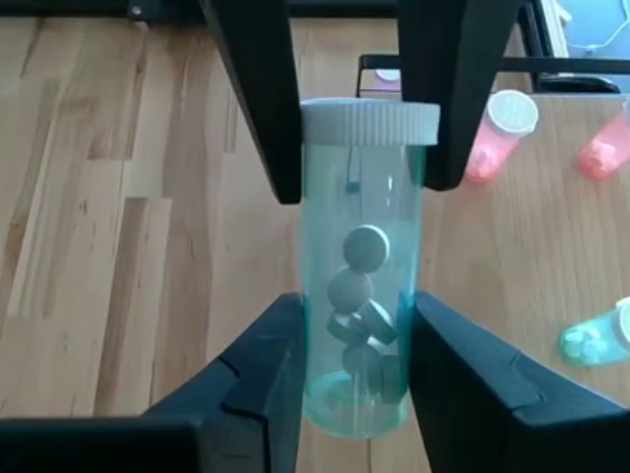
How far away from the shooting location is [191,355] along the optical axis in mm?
415

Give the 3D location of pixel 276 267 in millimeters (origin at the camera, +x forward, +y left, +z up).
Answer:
(444, 34, -27)

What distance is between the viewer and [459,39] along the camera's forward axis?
0.328 feet

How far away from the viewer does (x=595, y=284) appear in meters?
0.292

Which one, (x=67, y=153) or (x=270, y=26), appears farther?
(x=67, y=153)

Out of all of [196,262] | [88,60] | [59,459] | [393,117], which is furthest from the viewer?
[88,60]

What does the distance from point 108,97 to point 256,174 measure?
6.99 inches

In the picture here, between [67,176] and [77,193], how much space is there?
22 mm

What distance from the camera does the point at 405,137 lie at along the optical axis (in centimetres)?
8.7

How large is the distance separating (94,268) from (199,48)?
25.6cm

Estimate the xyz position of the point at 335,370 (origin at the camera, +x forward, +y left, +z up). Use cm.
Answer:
(9.8, -0.4, -2.6)

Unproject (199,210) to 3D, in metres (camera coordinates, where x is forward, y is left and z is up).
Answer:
(0.461, 0.107, 0.024)

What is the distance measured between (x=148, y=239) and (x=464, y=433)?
1.360ft

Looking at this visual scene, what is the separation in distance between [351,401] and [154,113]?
1.509 ft

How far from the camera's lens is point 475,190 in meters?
0.311

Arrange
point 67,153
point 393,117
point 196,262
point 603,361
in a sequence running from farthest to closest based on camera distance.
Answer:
1. point 67,153
2. point 196,262
3. point 603,361
4. point 393,117

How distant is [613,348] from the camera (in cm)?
23.5

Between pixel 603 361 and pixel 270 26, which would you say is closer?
pixel 270 26

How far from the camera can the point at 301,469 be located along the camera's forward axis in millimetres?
387

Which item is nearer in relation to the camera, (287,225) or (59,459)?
(59,459)

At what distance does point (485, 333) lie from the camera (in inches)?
3.34

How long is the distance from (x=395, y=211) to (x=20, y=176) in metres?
0.483

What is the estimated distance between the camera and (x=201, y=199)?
46.5 cm
